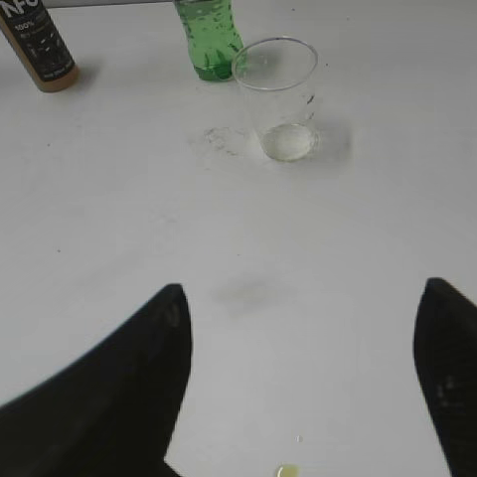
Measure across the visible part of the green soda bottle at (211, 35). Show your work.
Real size ≈ 5.2 cm
Edges: (188, 43), (235, 29)
Size in the image = √((235 - 188)² + (43 - 29)²) = 49 px
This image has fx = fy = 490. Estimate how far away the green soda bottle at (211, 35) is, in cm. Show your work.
Distance = focal length · real size / size in the image = 490 · 5.2 / 49 = 52.0 cm
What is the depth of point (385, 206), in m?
0.425
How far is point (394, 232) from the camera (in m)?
0.408
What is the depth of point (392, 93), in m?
0.508
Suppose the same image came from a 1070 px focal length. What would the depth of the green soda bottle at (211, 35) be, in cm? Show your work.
Distance = focal length · real size / size in the image = 1070 · 5.2 / 49 = 113.6 cm
